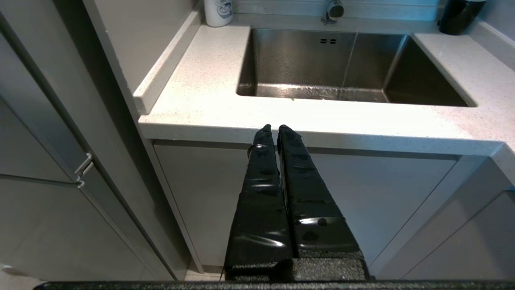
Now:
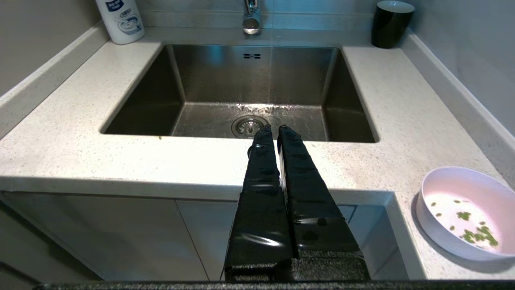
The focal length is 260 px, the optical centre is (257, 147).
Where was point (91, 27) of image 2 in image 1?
[193, 10]
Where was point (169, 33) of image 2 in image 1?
[254, 19]
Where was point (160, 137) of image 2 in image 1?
[292, 99]
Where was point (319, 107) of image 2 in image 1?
[381, 90]
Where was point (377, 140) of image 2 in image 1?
[475, 105]
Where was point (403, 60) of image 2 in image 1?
[473, 45]
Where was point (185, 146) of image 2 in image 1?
[318, 106]
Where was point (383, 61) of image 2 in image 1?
[456, 45]
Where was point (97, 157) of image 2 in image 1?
[247, 112]
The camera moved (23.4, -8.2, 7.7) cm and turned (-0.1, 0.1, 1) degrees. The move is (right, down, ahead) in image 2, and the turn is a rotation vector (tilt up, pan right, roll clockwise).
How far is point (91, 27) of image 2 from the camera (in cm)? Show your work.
In image 1: (193, 10)
Lens distortion: small
With the camera's turn undone = (193, 10) rotated by (0.1, -0.1, -1) degrees = (190, 11)
Parallax in x = 190 - 91 = 99 px
Pixels from centre = 190 - 257 = -67 px
Depth = (focal length * move right - pixels from centre * move ahead) / parallax = (260 * 23.4 - (-67) * 7.7) / 99 = (6084 - (-515.9)) / 99 = 6599.9 / 99 = 66.7 cm
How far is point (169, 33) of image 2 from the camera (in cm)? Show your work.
In image 1: (254, 19)
Lens distortion: small
With the camera's turn undone = (254, 19) rotated by (0.1, -0.1, -1) degrees = (251, 19)
Parallax in x = 251 - 169 = 82 px
Pixels from centre = 251 - 257 = -6 px
Depth = (focal length * move right - pixels from centre * move ahead) / parallax = (260 * 23.4 - (-6) * 7.7) / 82 = (6084 - (-46.2)) / 82 = 6130.2 / 82 = 74.8 cm
